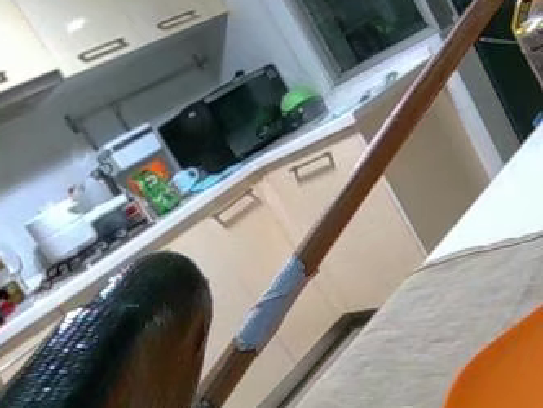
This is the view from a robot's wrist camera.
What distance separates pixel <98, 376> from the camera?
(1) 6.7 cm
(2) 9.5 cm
(1)
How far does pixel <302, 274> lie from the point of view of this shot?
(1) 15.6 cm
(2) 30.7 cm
(1)
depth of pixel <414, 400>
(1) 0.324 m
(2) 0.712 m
(1)
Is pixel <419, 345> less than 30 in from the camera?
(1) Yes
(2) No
(1)
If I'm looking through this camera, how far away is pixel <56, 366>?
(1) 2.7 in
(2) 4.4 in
(1)
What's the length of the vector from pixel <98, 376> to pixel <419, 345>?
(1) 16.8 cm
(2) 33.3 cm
(2)
